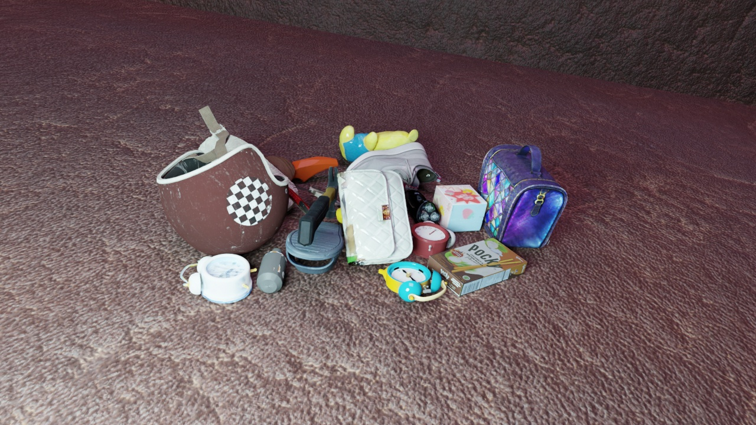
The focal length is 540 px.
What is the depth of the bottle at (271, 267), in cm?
99.3
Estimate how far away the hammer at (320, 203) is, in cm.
103.3
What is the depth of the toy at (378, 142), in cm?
148.3
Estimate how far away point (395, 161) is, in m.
1.33
